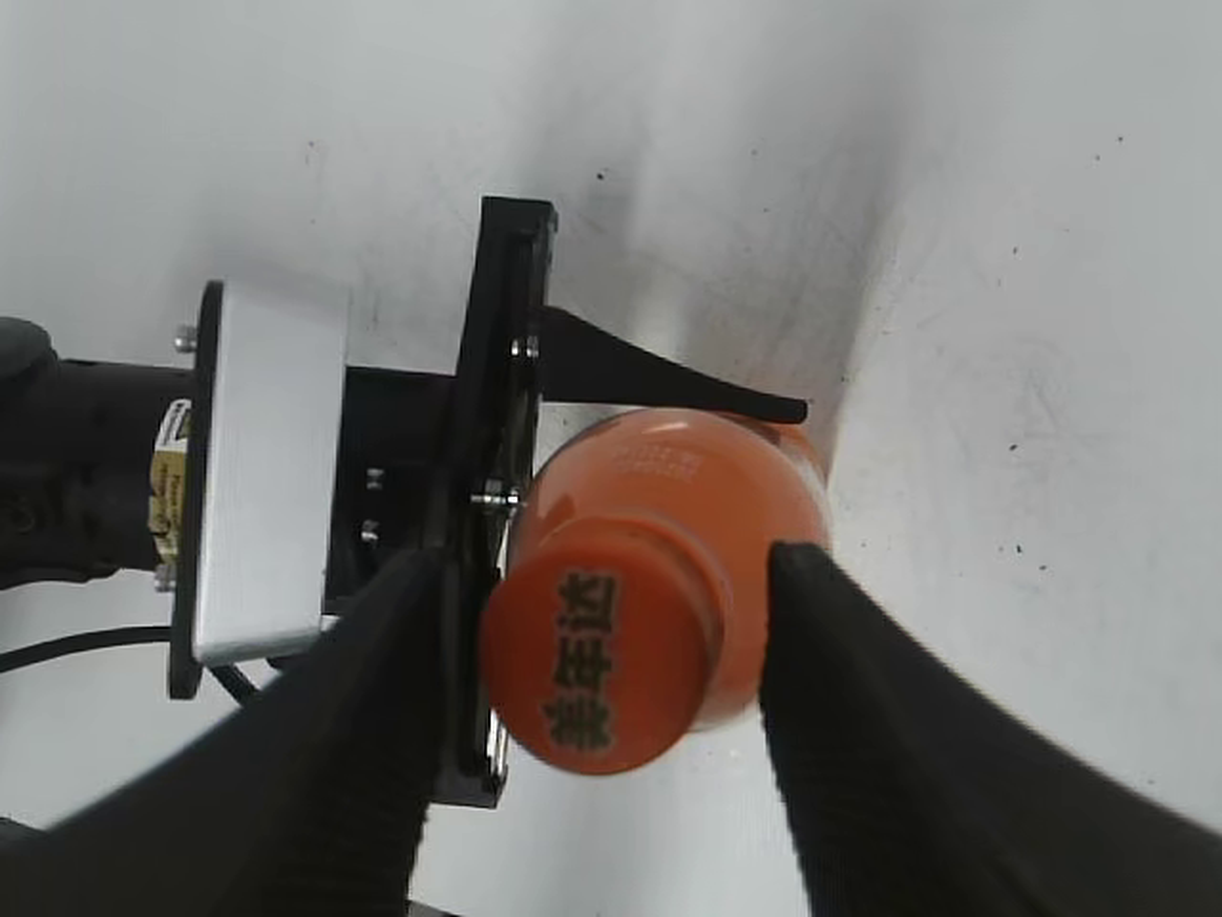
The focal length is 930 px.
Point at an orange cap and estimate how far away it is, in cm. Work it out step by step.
Position in the image: (596, 644)
Opposite edges: (598, 518), (598, 772)
Size in the image = 772 − 518 = 254 px
Physical size ≈ 3.1 cm
Distance from the camera = focal length × physical size / size in the image = 930 × 3.1 / 254 = 11.4 cm
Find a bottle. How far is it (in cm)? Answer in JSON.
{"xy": [625, 619], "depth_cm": 11.2}
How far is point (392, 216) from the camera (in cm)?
37.5
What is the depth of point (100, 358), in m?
0.410
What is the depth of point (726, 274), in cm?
34.5
